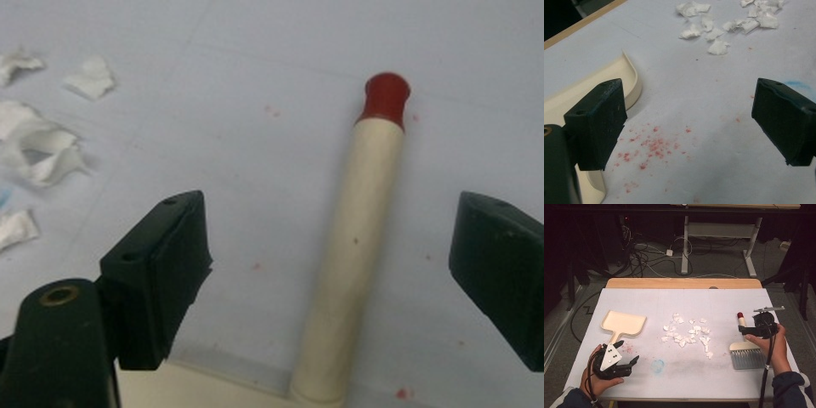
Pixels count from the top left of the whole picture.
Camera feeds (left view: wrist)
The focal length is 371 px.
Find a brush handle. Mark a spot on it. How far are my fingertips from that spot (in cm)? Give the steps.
Where the fingertips would meet: pixel (329, 225), depth ≈ 11.2 cm
Brush handle: pixel (357, 247), depth ≈ 14.7 cm
Ahead = object depth - fingertip depth = 14.7 - 11.2 = 3.5 cm
Right of the fingertips ≈ 1.4 cm
Down from the fingertips ≈ 1.1 cm
Total distance = √(ahead² + right² + down²) = √(3.5² + 1.4² + 1.1²) = 3.9 cm
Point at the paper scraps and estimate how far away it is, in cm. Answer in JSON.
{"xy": [17, 160], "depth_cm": 18.5}
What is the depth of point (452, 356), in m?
0.143
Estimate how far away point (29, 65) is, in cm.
20.9
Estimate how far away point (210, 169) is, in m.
0.179
